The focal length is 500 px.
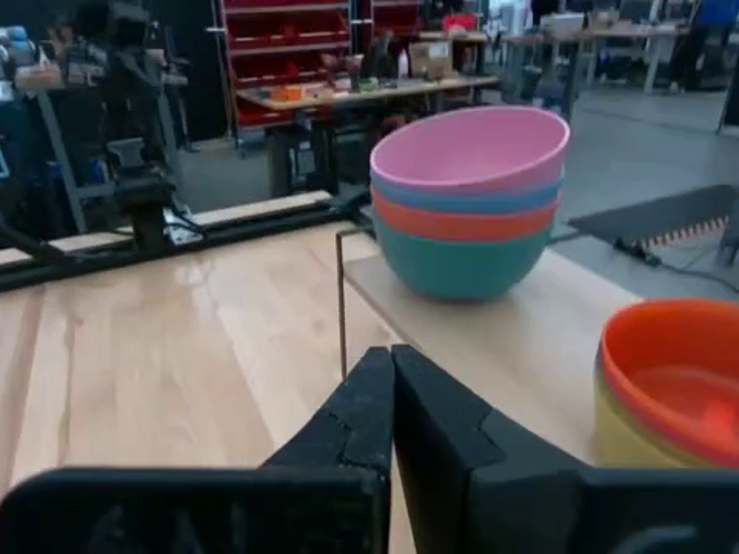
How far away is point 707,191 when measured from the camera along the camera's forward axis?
3367 mm

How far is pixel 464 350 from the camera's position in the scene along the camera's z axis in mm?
363

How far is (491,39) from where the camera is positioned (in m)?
3.374

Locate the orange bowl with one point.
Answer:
[721,383]

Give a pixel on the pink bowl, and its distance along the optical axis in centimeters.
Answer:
(468,150), 44.9 centimeters

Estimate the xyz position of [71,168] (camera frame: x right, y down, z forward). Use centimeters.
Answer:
(-163.3, -59.4, 261.4)

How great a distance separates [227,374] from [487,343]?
1.070 feet

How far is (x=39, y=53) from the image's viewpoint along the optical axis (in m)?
2.832

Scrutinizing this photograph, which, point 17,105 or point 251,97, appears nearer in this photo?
point 17,105

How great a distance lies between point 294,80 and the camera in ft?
12.986

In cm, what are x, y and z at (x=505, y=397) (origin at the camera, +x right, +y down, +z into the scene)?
(8.5, 7.7, 32.0)

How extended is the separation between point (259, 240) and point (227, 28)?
3709mm

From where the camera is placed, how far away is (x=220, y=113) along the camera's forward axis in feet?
14.394

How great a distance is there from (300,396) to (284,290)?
0.769 ft

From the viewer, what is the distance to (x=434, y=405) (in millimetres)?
76

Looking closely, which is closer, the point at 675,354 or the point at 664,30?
the point at 675,354

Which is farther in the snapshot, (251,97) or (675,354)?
(251,97)

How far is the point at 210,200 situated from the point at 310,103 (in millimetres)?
1025

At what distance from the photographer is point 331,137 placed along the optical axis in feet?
9.921
